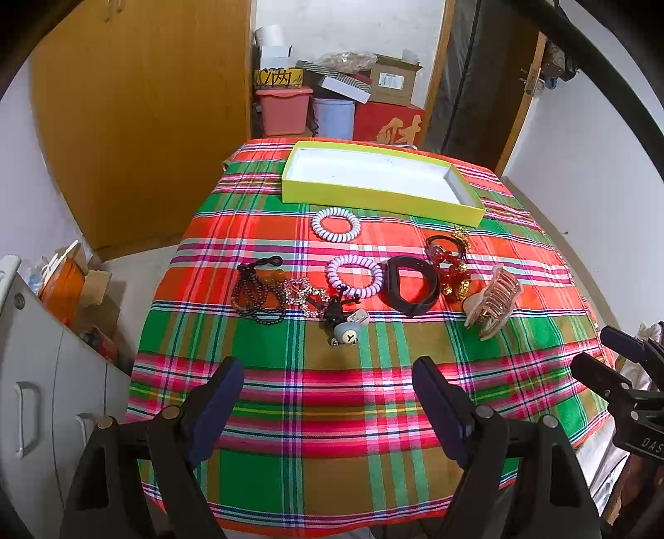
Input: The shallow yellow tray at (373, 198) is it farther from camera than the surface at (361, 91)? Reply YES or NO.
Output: NO
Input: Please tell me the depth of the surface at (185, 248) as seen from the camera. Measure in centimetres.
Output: About 25 centimetres from the camera.
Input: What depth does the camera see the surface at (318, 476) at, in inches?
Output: About 5 inches.
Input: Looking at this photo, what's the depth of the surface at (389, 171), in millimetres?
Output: Around 390 millimetres.
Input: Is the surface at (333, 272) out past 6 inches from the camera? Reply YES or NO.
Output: YES
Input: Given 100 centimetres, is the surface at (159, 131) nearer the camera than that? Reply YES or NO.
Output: YES
